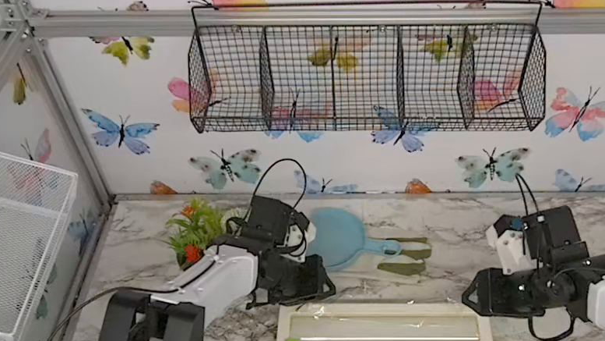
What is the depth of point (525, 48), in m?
0.968
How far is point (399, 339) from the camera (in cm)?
93.6
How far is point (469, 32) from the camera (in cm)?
94.1
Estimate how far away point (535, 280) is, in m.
0.769
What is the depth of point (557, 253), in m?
0.725
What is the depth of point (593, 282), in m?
0.646
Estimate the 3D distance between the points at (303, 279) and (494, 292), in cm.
28.7
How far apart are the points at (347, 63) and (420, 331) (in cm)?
46.2
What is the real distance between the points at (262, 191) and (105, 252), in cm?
34.1
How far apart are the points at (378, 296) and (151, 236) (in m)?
0.471
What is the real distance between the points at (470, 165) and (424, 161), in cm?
9.7
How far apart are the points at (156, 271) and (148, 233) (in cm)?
9.9
